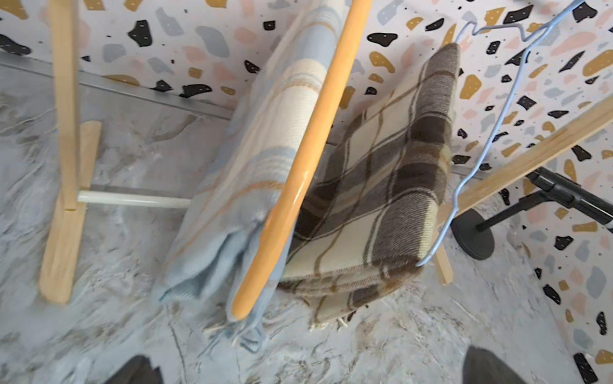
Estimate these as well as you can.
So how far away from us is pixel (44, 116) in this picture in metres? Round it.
0.45
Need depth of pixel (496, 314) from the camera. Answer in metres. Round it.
0.66
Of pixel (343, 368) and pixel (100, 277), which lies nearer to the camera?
pixel (100, 277)
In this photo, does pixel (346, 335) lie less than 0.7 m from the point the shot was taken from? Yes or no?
Yes
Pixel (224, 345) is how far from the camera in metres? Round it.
0.42
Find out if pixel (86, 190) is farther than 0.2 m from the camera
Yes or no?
Yes
